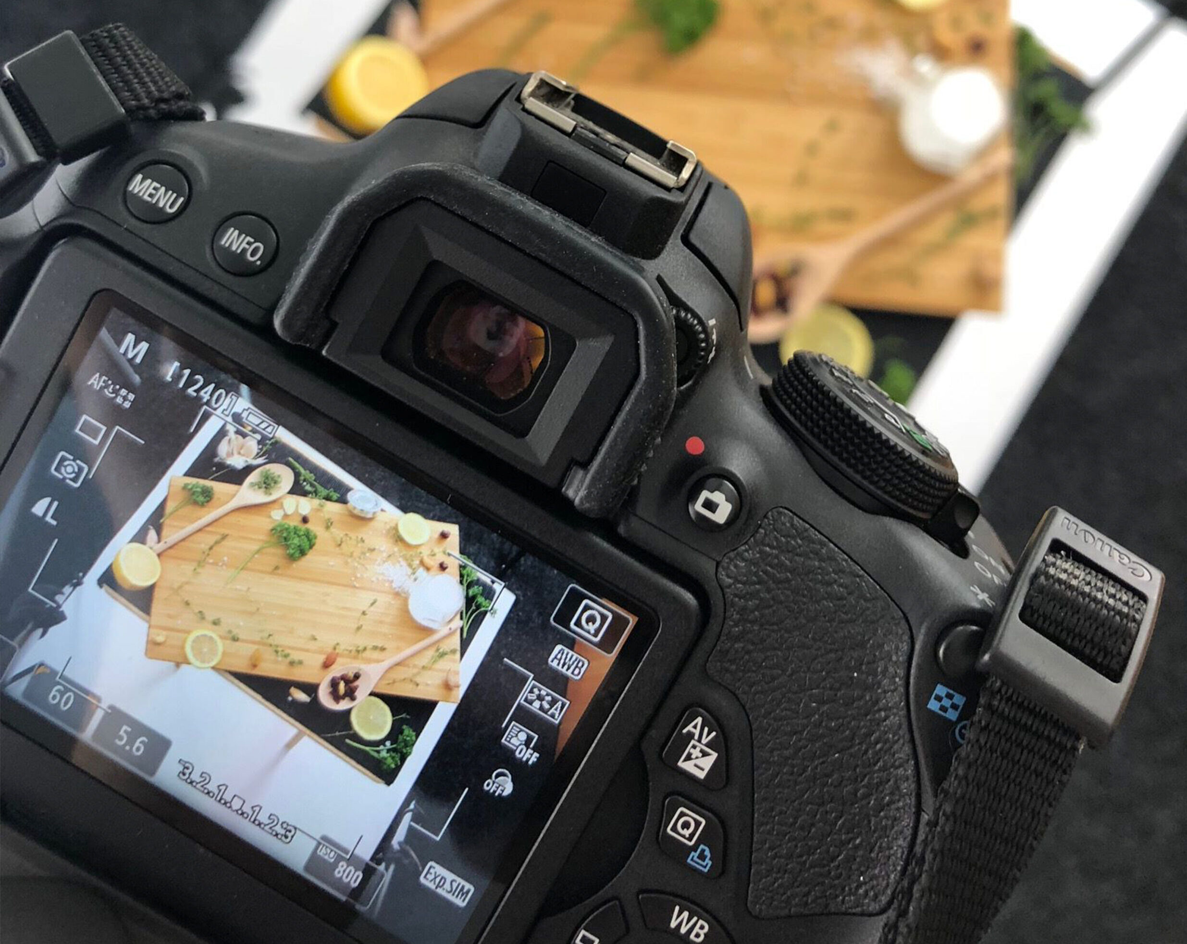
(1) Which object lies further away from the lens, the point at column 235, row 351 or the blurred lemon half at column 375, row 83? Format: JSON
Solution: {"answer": "blurred lemon half at column 375, row 83"}
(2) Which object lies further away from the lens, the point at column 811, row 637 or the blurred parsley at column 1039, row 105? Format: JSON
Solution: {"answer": "blurred parsley at column 1039, row 105"}
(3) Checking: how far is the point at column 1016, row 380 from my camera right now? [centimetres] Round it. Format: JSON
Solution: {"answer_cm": 107}
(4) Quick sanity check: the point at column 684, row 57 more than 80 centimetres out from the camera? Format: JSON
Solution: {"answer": true}
